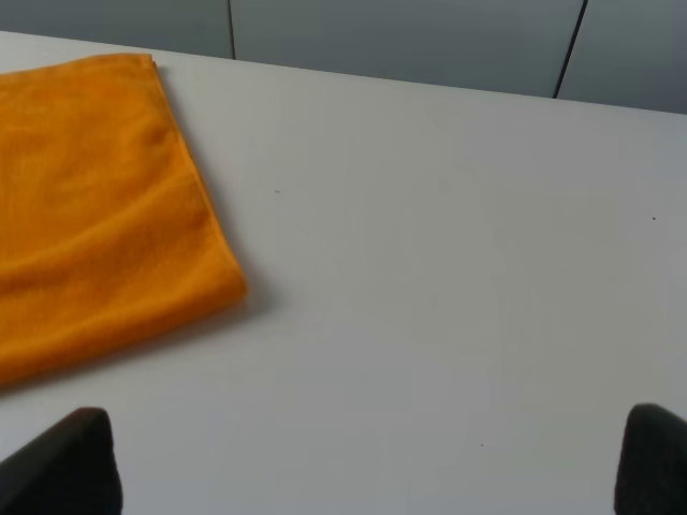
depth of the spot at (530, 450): 12 in.
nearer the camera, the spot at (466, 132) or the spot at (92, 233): The spot at (92, 233).
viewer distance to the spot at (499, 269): 16 in.
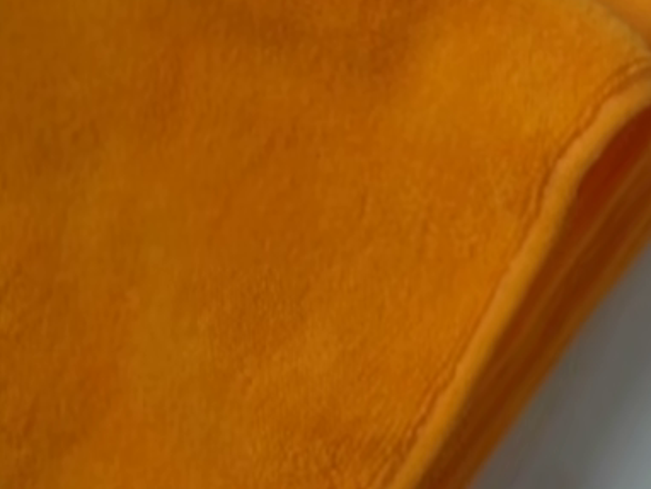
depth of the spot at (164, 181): 9 in.
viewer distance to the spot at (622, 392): 8 in.
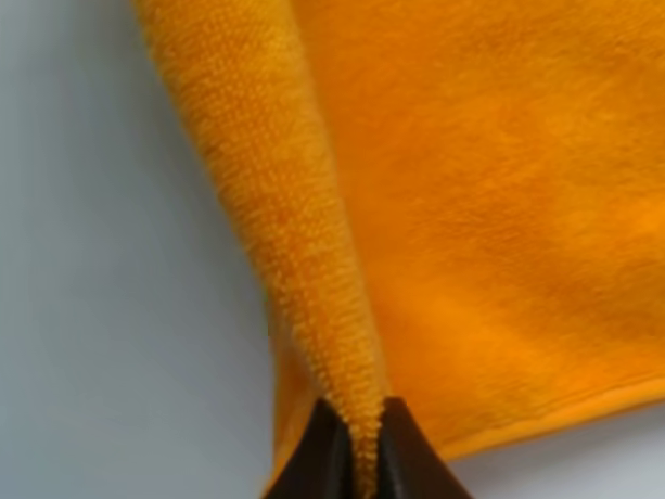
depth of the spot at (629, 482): 8 in.
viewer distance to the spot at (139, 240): 7 in.
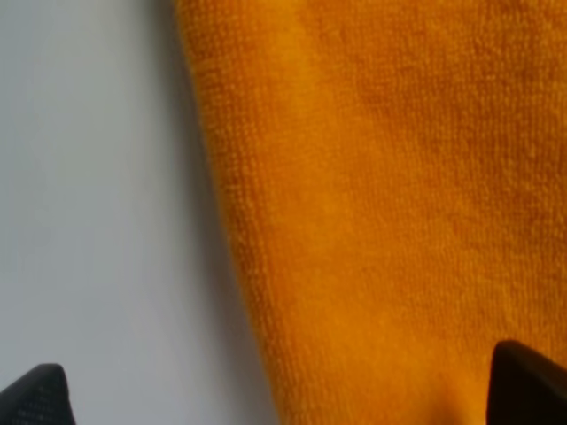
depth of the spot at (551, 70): 5 in.
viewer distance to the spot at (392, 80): 5 in.
